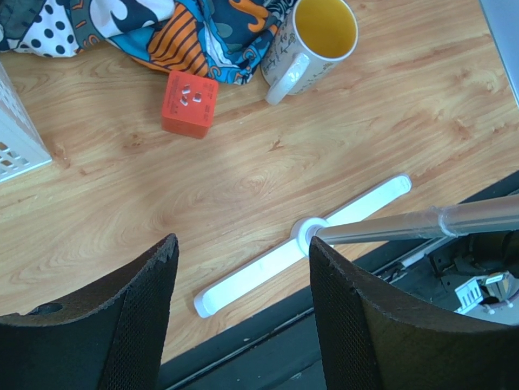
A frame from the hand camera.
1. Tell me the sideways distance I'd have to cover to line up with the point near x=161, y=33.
left: 0.104 m
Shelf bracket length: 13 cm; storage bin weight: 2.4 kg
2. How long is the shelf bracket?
The shelf bracket is 13 cm long.
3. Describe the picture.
Two black gripper fingers are over a wood-look table with a red block, a patterned cloth, a mug with a yellow inside, part of a white basket, and a white bar attached to a metal pole.
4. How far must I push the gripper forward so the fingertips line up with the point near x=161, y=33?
0.346 m
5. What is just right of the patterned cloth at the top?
It is a white mug with a yellow inside.
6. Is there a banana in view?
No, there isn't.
